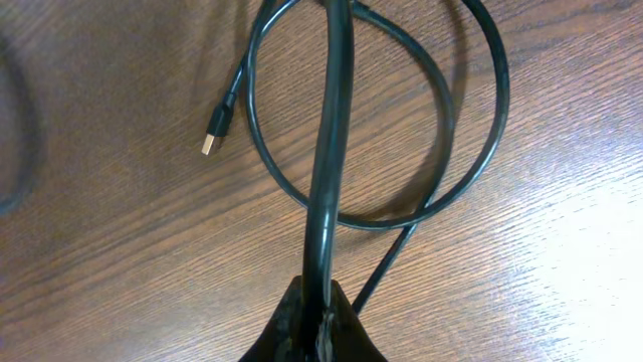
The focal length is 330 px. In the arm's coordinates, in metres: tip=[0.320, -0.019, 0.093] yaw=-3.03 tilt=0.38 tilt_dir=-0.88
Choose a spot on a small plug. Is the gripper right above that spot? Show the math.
Small plug: at (224, 110)
Going straight down, the gripper lands at: (355, 221)
Offset right in the picture ≈ -0.079 m
Offset up in the picture ≈ 0.065 m
Picture right, in the arm's axes = (cos(yaw), sin(yaw)) = (cos(-3.03), sin(-3.03)) = (-0.994, -0.111)
Picture up, in the arm's axes = (-sin(yaw), cos(yaw)) = (0.111, -0.994)
Move = offset right × picture right + offset up × picture up = -0.079 × (-0.994, -0.111) + 0.065 × (0.111, -0.994) = (0.086, -0.056) m
Goal = tip + move = (0.320, -0.019) + (0.086, -0.056) = (0.406, -0.075) m
Distance to move = √(0.086² + (-0.056)²) = 0.103 m
Lined up (within 0.02 m)? 0.103 ≥ 0.02, so no
